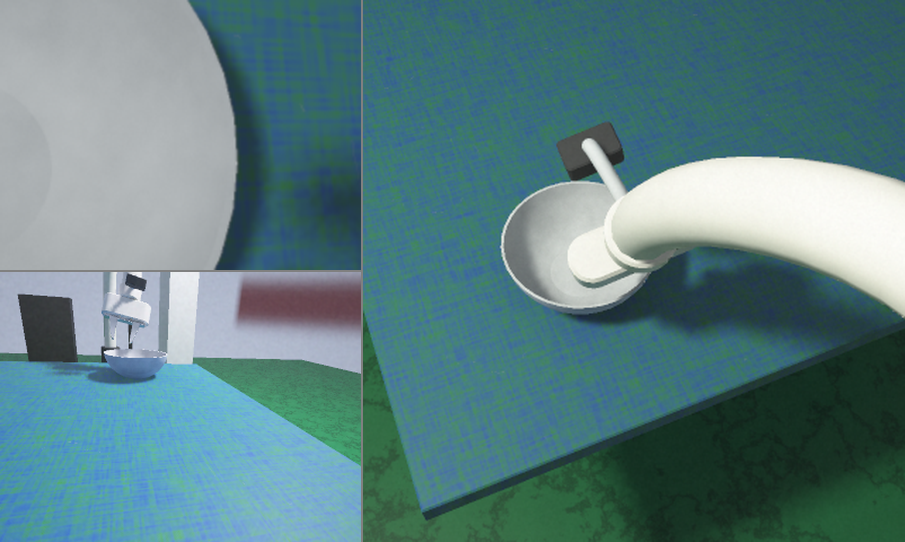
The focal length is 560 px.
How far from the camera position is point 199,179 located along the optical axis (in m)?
0.201

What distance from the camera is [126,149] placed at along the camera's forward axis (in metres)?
0.225

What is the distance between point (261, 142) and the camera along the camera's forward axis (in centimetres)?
27.2

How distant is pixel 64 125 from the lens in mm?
232

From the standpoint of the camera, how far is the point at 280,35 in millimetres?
287

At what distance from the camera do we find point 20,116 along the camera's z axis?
0.749 feet
